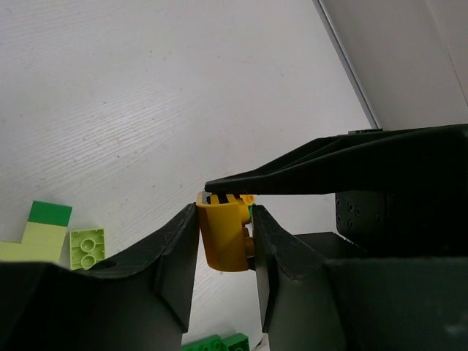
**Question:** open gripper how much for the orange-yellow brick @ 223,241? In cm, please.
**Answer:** Around 2.2 cm.

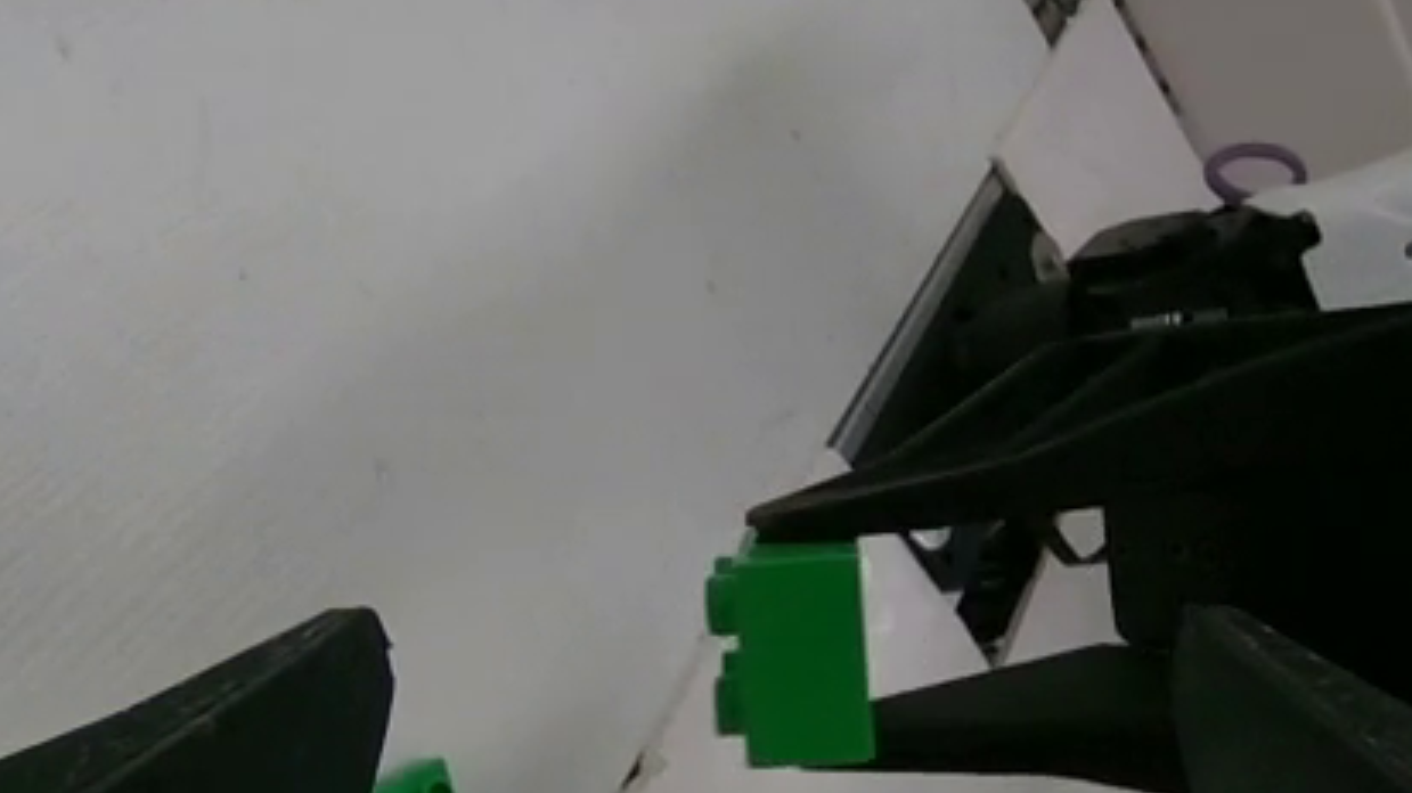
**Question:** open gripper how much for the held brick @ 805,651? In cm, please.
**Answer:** Around 2.1 cm.

